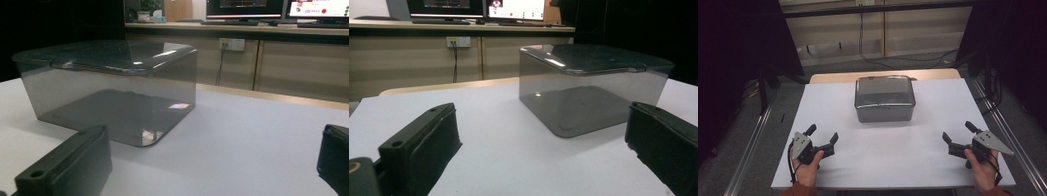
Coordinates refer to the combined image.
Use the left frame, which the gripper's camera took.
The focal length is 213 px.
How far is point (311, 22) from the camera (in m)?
1.506
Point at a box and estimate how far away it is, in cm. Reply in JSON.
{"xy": [109, 92], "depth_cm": 24.7}
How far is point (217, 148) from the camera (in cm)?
26.6
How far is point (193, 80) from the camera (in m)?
0.349
